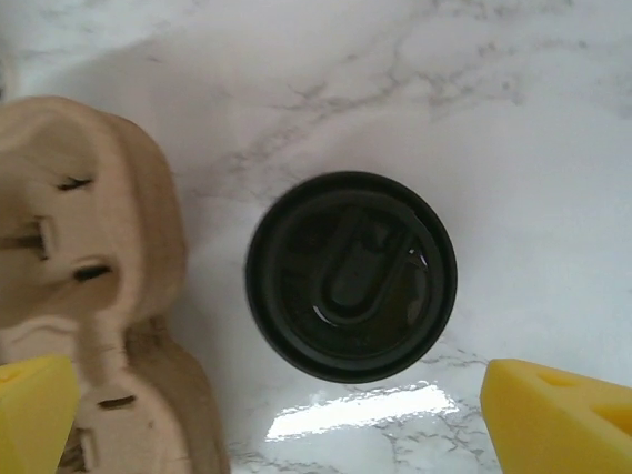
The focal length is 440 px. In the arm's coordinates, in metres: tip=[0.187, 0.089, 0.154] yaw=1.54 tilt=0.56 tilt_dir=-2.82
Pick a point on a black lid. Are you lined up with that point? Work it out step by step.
Black lid: pixel (351, 269)
Going straight down, the gripper lands at: (328, 308)
Error right in the picture ≈ 0.010 m
Error up in the picture ≈ 0.017 m
Picture right, in the arm's axes = (cos(yaw), sin(yaw)) = (cos(1.54), sin(1.54)) = (0.031, 1.000)
Picture up, in the arm's axes = (-sin(yaw), cos(yaw)) = (-1.000, 0.031)
Move = error right · picture right + error up · picture up = 0.010 · (0.031, 1.000) + 0.017 · (-1.000, 0.031) = (-0.017, 0.011) m
Goal = tip + move = (0.187, 0.089) + (-0.017, 0.011) = (0.170, 0.100) m
Distance to move = √((-0.017)² + 0.011²) = 0.02025 m
Lined up (within 0.02 m)? 0.02025 ≥ 0.02, so no
